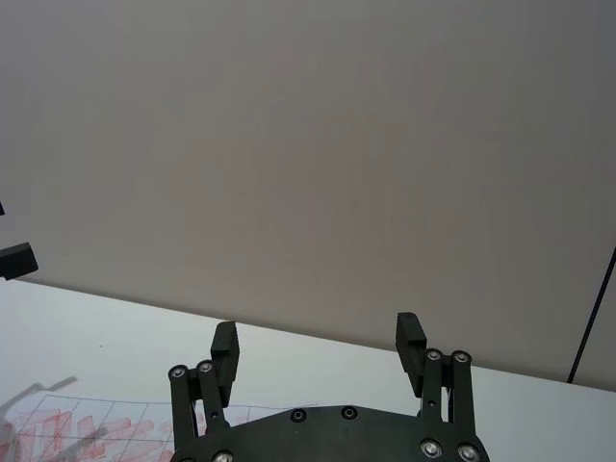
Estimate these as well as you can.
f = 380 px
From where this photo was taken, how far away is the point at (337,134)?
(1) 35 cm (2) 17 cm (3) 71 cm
1
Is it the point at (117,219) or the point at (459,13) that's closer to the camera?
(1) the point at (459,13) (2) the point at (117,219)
1
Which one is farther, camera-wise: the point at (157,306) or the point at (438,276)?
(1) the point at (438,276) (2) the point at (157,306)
2
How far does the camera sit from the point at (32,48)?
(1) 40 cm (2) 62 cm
1
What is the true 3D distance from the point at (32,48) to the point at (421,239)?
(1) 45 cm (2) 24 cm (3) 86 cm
1
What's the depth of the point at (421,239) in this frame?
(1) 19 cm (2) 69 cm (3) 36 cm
3
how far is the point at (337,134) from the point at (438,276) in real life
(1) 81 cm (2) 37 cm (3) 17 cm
3
